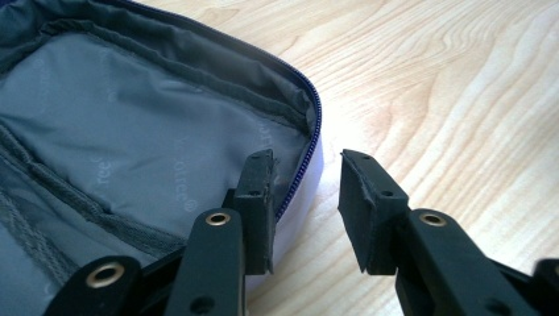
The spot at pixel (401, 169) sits 17.0 centimeters from the camera.
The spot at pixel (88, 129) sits 17.5 centimeters from the camera.
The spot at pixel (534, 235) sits 14.9 centimeters from the camera.
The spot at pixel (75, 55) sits 21.1 centimeters from the camera.
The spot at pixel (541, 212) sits 15.7 centimeters from the camera.
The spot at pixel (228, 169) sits 16.0 centimeters from the camera.
